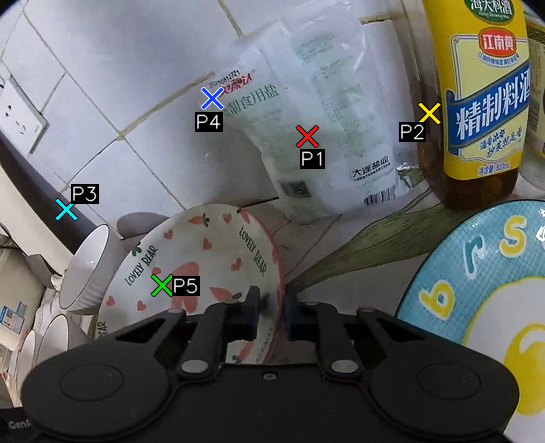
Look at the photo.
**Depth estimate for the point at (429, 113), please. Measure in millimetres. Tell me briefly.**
Depth: 129 millimetres.

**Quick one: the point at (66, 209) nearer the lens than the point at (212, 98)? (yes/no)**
no

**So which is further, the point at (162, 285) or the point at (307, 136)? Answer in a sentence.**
The more distant is the point at (162, 285).

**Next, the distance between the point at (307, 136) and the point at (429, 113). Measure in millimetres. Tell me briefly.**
approx 87 millimetres

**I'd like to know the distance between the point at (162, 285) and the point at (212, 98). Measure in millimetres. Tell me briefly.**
Close to 179 millimetres.

